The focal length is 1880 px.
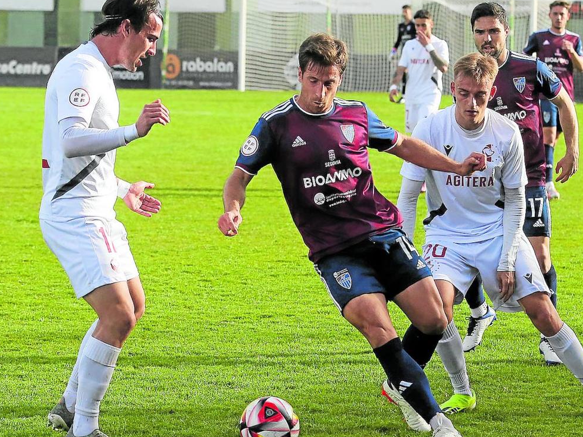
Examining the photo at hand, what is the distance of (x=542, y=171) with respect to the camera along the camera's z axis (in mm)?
12352

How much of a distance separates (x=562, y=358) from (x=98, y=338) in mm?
2774

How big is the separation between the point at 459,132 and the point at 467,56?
1.89 ft

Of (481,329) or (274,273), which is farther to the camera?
(274,273)

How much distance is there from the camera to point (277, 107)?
30.2 feet

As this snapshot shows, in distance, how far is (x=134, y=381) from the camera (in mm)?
11113

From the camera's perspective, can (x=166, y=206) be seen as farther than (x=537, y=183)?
Yes

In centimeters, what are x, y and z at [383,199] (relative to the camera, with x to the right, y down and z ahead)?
(47, -10, 960)

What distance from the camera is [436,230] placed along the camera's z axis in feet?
34.5

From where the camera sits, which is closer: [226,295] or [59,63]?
[59,63]

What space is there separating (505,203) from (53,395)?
2.76 m

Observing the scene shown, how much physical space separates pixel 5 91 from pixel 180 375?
55718 mm

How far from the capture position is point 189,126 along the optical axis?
45.0 meters

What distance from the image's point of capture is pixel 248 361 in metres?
12.0

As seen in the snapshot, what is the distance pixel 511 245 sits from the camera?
9.96 meters

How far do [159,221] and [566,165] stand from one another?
11.2 m

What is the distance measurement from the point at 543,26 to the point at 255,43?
25.7ft

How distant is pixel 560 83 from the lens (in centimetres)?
1222

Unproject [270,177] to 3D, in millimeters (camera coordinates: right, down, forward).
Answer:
(-353, -697, 31659)

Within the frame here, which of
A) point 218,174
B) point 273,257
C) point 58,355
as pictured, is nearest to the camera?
point 58,355

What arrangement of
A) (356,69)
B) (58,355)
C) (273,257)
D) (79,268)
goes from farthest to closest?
(356,69)
(273,257)
(58,355)
(79,268)

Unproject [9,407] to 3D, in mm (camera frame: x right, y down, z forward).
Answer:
(-1531, 1026, 10202)

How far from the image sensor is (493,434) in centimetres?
944
